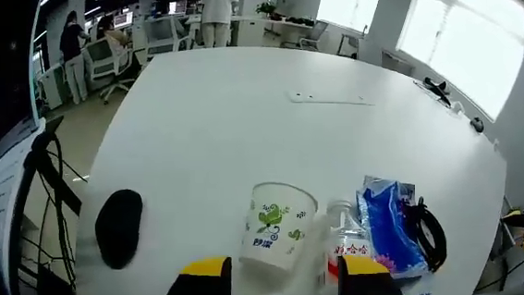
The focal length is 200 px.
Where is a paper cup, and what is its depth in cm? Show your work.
Position in the image: (282, 211)
Opposite edges: (247, 218), (306, 234)
Apparent size = √((306 − 247)² + (234 − 218)²) = 61 px
Real size ≈ 5.8 cm
Distance from the camera = focal length × real size ÷ apparent size = 200 × 5.8 ÷ 61 = 19.0 cm
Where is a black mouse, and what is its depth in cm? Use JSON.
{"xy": [119, 211], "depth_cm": 17.1}
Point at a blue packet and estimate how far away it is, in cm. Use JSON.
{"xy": [383, 197], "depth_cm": 24.6}
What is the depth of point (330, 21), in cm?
320.8
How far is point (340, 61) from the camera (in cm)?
90.5
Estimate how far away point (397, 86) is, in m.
0.862
